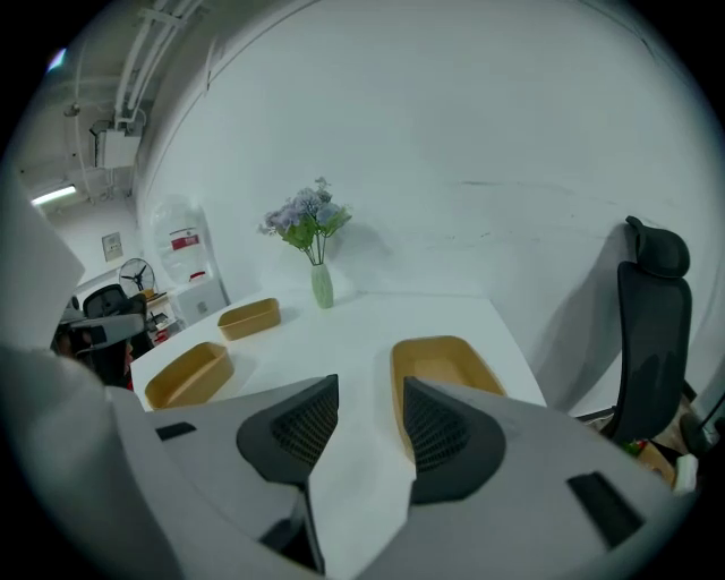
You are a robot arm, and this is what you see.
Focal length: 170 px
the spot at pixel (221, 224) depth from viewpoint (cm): 70.7
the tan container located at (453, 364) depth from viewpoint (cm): 23.7
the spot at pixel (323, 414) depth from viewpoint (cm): 8.8
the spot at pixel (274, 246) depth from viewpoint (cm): 62.5
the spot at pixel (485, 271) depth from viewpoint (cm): 41.2
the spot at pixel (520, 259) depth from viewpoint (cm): 36.5
